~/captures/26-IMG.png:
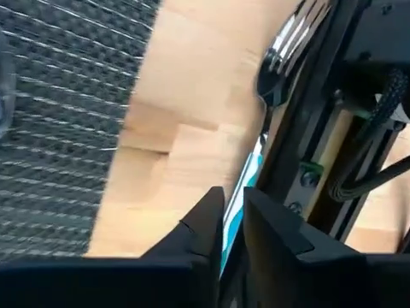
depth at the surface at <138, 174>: 13.9 cm
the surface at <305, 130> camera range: 14.4 cm
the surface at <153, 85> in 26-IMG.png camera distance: 12.6 cm
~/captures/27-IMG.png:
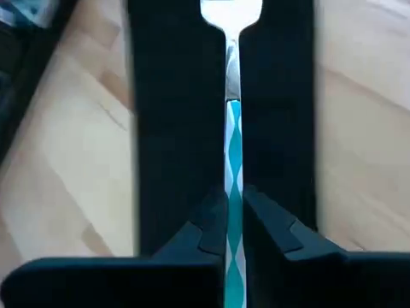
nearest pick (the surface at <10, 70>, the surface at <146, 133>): the surface at <146, 133>
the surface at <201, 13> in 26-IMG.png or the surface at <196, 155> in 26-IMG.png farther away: the surface at <196, 155> in 26-IMG.png
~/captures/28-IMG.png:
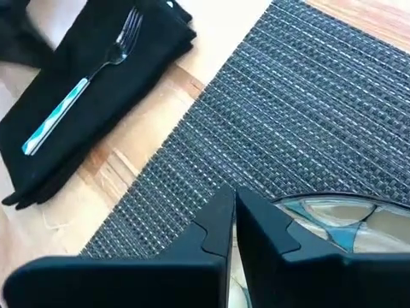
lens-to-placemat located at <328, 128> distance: 18.6 cm
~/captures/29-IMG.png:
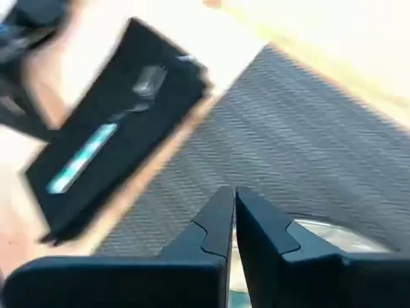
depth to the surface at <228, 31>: 28.4 cm
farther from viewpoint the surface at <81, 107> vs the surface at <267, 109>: the surface at <81, 107>
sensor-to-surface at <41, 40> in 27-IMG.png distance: 26.3 cm
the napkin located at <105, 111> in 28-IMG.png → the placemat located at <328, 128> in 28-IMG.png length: 19.0 cm
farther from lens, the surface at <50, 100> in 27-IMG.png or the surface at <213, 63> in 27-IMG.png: the surface at <50, 100> in 27-IMG.png
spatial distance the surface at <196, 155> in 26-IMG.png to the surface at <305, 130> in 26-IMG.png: 5.9 cm
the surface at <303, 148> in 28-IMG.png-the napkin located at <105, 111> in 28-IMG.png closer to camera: the surface at <303, 148> in 28-IMG.png
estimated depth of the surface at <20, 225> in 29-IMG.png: 33.5 cm
